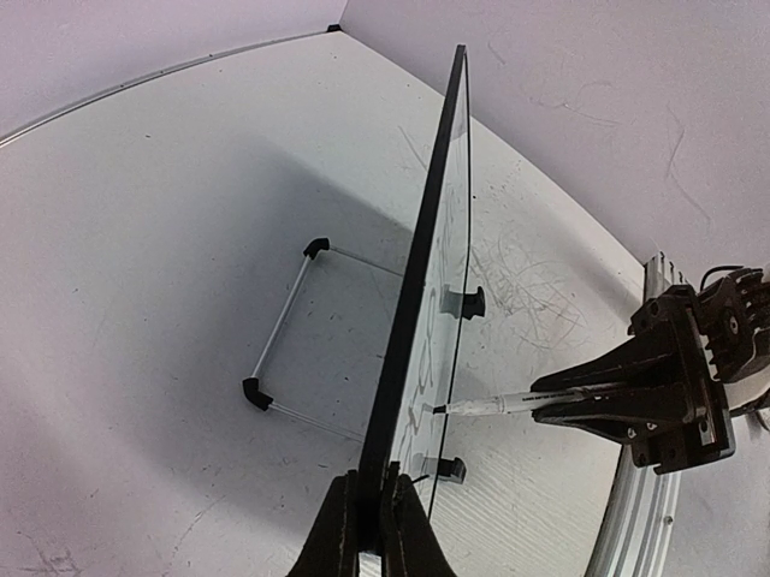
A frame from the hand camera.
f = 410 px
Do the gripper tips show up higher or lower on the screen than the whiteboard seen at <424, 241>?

lower

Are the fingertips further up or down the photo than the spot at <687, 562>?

up

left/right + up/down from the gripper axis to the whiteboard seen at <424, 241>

1.4 cm to the right, then 4.6 cm up

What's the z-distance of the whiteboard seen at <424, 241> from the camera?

12.0 cm

